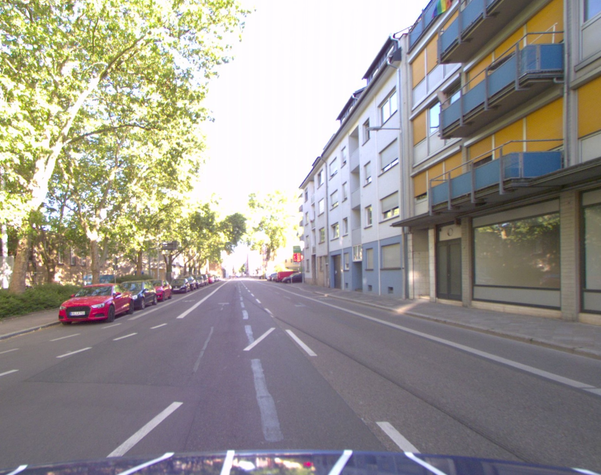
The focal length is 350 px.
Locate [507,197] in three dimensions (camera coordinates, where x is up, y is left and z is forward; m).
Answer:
(0.97, -5.31, 10.78)

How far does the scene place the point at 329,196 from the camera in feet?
111

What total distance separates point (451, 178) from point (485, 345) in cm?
620

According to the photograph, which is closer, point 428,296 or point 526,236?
point 526,236

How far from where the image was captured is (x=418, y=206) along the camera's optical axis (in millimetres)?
18430

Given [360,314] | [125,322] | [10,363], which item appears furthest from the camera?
[360,314]

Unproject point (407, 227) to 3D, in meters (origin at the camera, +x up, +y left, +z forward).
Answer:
(0.37, -4.79, 18.02)

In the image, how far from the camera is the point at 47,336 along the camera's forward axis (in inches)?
358

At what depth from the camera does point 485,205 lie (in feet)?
40.1

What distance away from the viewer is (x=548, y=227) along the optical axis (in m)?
15.0

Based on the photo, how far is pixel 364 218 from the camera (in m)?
25.0

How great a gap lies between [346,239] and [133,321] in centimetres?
1954

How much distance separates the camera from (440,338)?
957 centimetres

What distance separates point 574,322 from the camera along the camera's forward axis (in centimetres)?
1032

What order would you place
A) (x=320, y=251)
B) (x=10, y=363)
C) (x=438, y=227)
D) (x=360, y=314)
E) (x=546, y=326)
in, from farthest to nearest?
(x=320, y=251) > (x=438, y=227) > (x=360, y=314) > (x=546, y=326) > (x=10, y=363)

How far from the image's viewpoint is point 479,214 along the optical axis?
542 inches

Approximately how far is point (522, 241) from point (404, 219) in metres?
5.17

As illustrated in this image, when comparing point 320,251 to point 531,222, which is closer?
point 531,222

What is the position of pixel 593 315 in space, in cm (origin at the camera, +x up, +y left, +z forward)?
(-202, -699, 1001)

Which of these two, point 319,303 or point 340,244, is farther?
point 340,244

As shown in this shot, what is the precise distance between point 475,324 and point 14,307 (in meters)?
16.0

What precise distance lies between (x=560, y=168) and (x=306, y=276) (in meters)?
34.7

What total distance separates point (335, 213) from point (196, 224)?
12.9 metres
